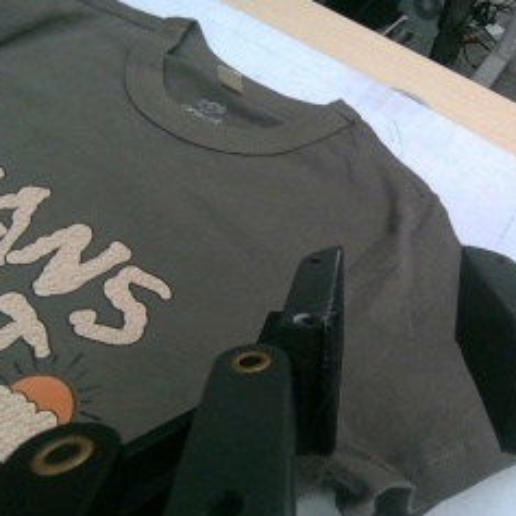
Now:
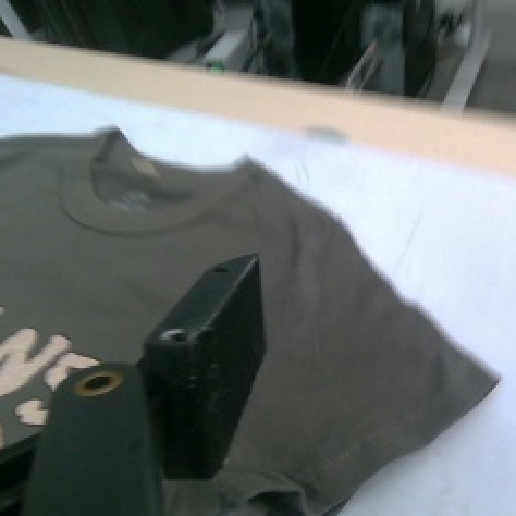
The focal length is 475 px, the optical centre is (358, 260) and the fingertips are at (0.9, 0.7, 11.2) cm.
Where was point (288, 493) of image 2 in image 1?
[403, 489]
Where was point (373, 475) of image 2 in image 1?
[478, 483]
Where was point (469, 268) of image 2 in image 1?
out of view
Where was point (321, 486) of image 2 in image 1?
[422, 482]
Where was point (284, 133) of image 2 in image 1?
[376, 85]
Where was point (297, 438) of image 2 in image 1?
[395, 424]
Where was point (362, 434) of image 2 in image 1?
[465, 435]
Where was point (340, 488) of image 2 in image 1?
[443, 489]
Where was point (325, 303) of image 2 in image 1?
[419, 283]
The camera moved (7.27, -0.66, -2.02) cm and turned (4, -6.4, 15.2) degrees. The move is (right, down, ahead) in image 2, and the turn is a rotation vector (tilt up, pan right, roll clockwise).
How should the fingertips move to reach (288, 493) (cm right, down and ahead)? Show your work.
Match in image 1: (403, 489)
Lens distortion: small
Corrected for the turn = (403, 489) rotated by (-4, 6.4, -15.2) degrees = (527, 509)
Disparity in x = 527 - 288 = 239 px
Pixels from centre = 527 - 358 = 169 px
Depth = (focal length · move right - pixels from centre · move ahead) / disparity = (475 · 7.27 - 169 · (-2.02)) / 239 = (3453.25 - (-341.38)) / 239 = 3794.63 / 239 = 15.9 cm
Right of the camera = (x - centre x) · depth / focal length = (288 - 358) · 15.9 / 475 = -2.3 cm
Down from the camera = (y - centre y) · depth / focal length = (493 - 260) · 15.9 / 475 = 7.8 cm
Offset = (right, down, depth) - fingertips = (-2.3, 7.8, 15.9) - (0.9, 0.7, 11.2) = (-3.2, 7.1, 4.7) cm
If I closed now, would that point be between the fingertips? no
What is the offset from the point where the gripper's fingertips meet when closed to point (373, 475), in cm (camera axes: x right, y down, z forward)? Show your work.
Match in image 1: (478, 483)
Lens distortion: small
Corrected for the turn = (478, 483) rotated by (-4, 6.4, -15.2) degrees = (605, 485)
Disparity in x = 605 - 373 = 232 px
Pixels from centre = 605 - 358 = 247 px
Depth = (focal length · move right - pixels from centre · move ahead) / disparity = (475 · 7.27 - 247 · (-2.02)) / 232 = (3453.25 - (-498.94)) / 232 = 3952.19 / 232 = 17.0 cm
Right of the camera = (x - centre x) · depth / focal length = (373 - 358) · 17.0 / 475 = 0.5 cm
Down from the camera = (y - centre y) · depth / focal length = (475 - 260) · 17.0 / 475 = 7.7 cm
Offset = (right, down, depth) - fingertips = (0.5, 7.7, 17.0) - (0.9, 0.7, 11.2) = (-0.4, 7.0, 5.8) cm
If I closed now, would that point be between the fingertips? no
